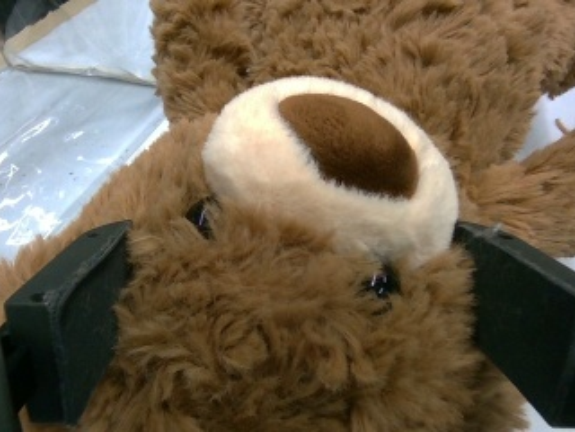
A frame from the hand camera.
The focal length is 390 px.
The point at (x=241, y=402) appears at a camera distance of 7.5cm.
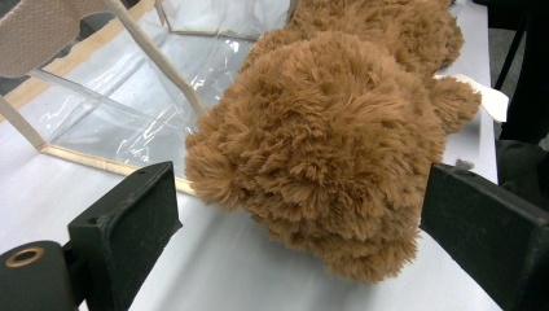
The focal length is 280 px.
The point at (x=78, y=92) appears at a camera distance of 34.4cm.
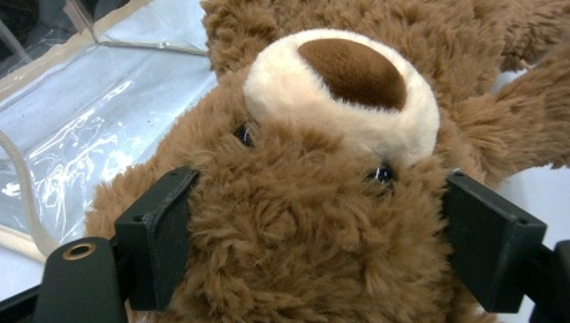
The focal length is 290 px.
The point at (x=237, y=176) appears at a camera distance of 8.3cm.
